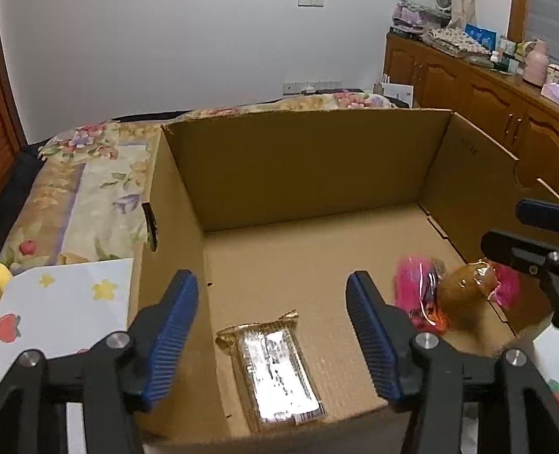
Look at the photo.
Find the distance between the flowered bedspread at [87, 183] and the camera. In centimetres, please. 78.8
More than 310 cm between the camera and pixel [147, 96]? Answer yes or no. no
The flowered bedspread at [87, 183] and pixel [25, 197]: distance in centimetres? 19.7
What's the distance from my viewpoint to pixel [363, 81] in centimetres? 205.2
